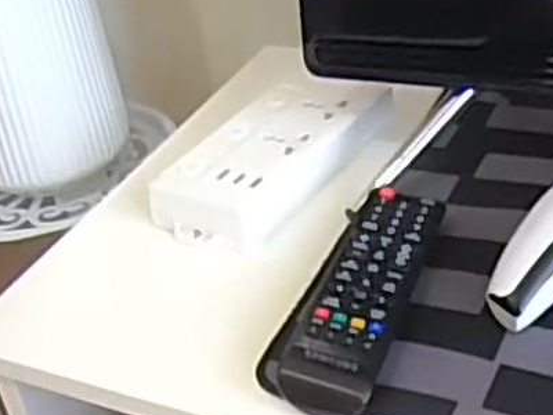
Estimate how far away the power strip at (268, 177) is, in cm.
57.3
